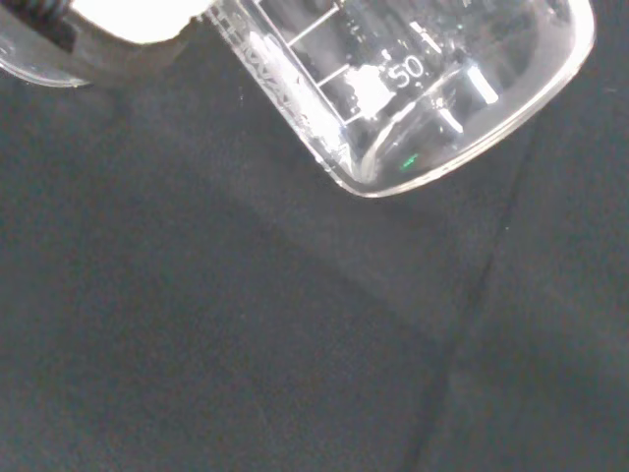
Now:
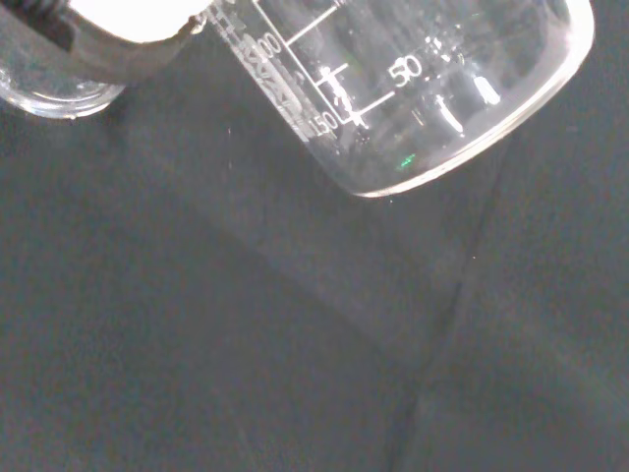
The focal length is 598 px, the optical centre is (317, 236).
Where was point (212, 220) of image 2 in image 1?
[224, 191]
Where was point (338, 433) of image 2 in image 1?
[363, 413]
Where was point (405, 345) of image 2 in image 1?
[433, 321]
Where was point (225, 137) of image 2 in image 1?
[236, 103]
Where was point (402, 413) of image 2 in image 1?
[431, 392]
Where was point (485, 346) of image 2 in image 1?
[519, 322]
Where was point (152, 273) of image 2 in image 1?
[162, 247]
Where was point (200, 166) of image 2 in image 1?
[209, 134]
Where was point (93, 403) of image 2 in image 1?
[104, 382]
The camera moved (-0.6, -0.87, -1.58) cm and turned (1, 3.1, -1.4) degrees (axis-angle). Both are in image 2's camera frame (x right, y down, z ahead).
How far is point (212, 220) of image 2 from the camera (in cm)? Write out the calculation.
Same point in image 1: (224, 191)
Lens distortion: small
Without the rotation = (224, 191) rotated by (-1, -3.1, 1.4) degrees = (192, 198)
Disparity in y = 198 − 220 = -22 px
Pixels from centre = 198 − 236 = -38 px
Depth = (focal length × move down − pixels from centre × move ahead) / disparity = (598 × (-0.87) − (-38) × (-1.58)) / (-22) = (-520.26 − 60.04) / (-22) = -580.3 / (-22) = 26.4 cm
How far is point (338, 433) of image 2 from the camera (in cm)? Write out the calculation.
Same point in image 1: (363, 413)
Lens distortion: small
Without the rotation = (363, 413) rotated by (-1, -3.1, 1.4) degrees = (326, 425)
Disparity in x = 326 − 338 = -12 px
Pixels from centre = 326 − 317 = 9 px
Depth = (focal length × move right − pixels from centre × move ahead) / disparity = (598 × (-0.6) − 9 × (-1.58)) / (-12) = (-358.8 − (-14.22)) / (-12) = -344.58 / (-12) = 28.7 cm
